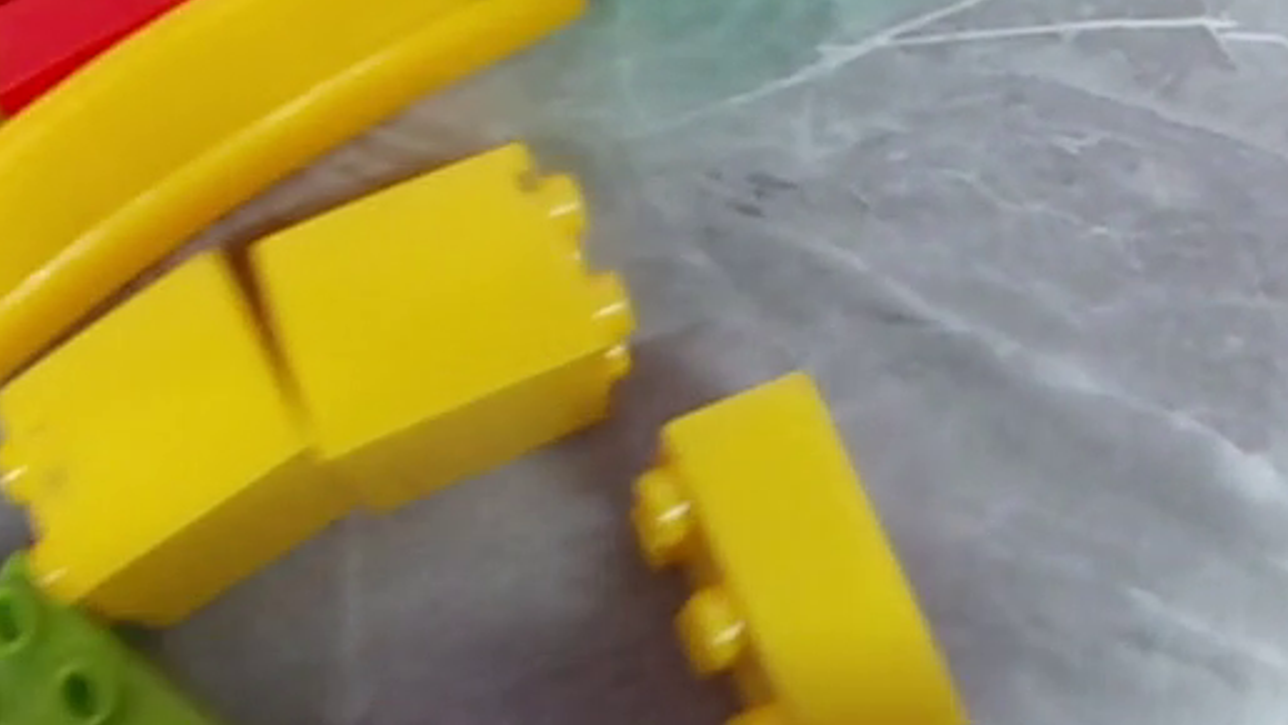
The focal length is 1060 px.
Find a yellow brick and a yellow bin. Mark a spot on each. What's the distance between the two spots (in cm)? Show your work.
Yellow brick: pixel (801, 613), depth ~ 11.8 cm
Yellow bin: pixel (211, 101), depth ~ 12.7 cm
Difference in the image plane ~ 10.0 cm
Depth difference = 12.7 - 11.8 = 0.9 cm
Total distance = sqrt(difference in the image plane**2 + depth difference**2) = sqrt(10.0**2 + 0.9**2) = 10.0 cm
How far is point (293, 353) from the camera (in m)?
0.124
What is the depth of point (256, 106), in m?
0.130
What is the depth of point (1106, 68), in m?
0.186
